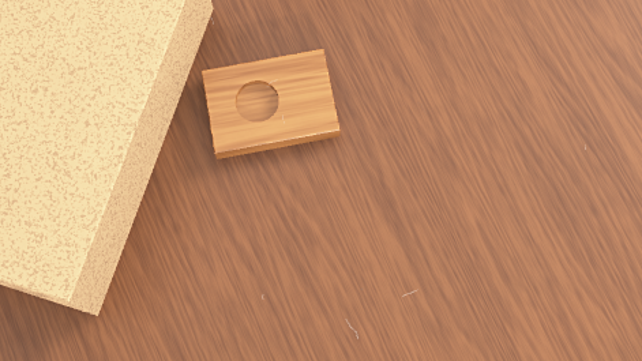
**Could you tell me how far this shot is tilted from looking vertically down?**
Approx. 13 deg

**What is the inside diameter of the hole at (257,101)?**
Approx. 0.022 m

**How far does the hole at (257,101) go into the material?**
Approx. 0.005 m

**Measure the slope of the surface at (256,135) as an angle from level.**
Approx. 0 deg

